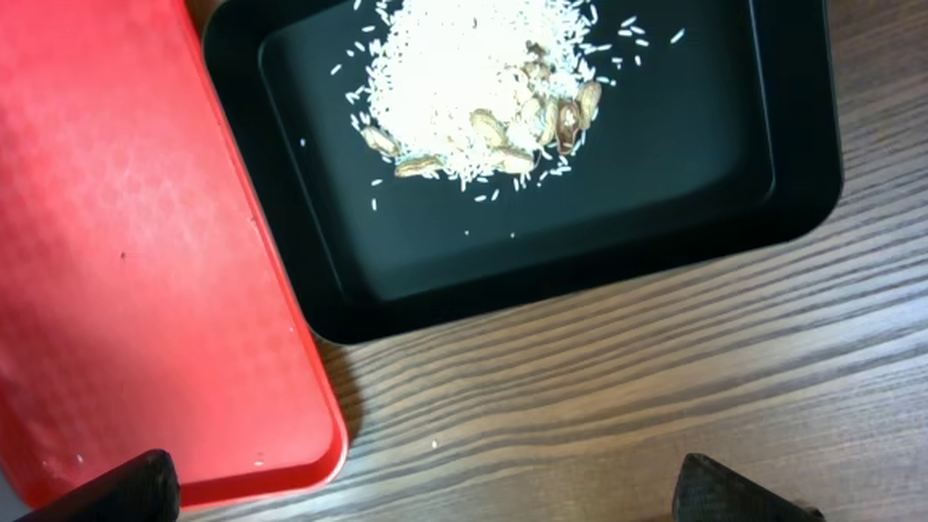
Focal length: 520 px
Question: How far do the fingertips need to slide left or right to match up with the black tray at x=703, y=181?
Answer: 0.144 m to the right.

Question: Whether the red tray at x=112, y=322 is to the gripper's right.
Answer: Nope.

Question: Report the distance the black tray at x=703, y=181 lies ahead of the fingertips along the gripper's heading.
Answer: Approx. 0.198 m.

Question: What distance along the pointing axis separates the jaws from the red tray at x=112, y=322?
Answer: Approx. 0.246 m.

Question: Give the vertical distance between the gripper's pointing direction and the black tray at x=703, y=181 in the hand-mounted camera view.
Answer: 0.009 m up.

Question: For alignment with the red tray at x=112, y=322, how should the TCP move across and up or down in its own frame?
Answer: 0.222 m to the left, 0.102 m down.

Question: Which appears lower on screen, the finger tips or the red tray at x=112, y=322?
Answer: The finger tips.

